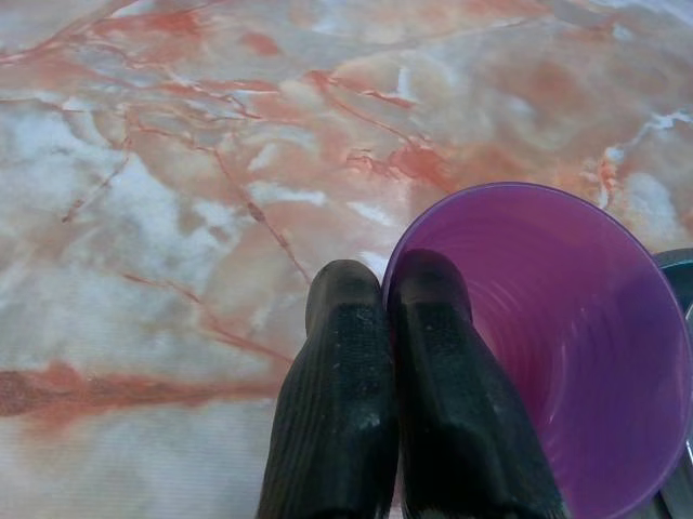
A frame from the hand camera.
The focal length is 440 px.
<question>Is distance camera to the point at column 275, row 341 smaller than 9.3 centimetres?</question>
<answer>no</answer>
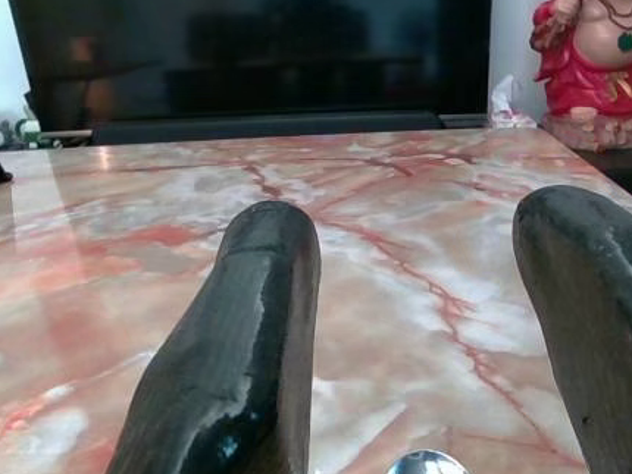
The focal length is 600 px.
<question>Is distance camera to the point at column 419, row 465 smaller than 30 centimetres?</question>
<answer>yes</answer>
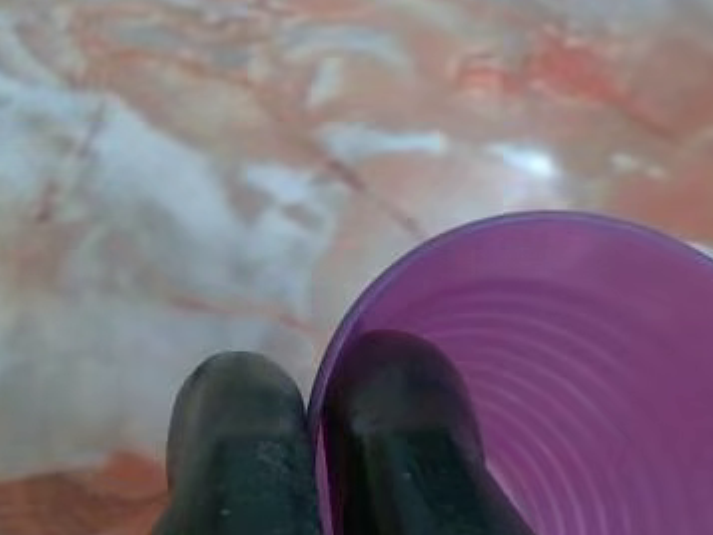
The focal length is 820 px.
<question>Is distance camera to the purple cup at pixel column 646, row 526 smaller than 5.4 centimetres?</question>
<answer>no</answer>
